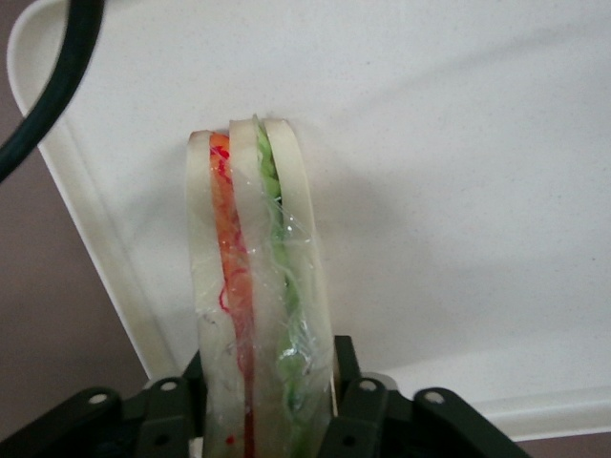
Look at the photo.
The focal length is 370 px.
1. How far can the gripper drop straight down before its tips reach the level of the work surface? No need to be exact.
The tips are 0.04 m up.
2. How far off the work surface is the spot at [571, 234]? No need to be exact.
Its height is 0.00 m.
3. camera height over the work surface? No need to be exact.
The camera is at 0.18 m.
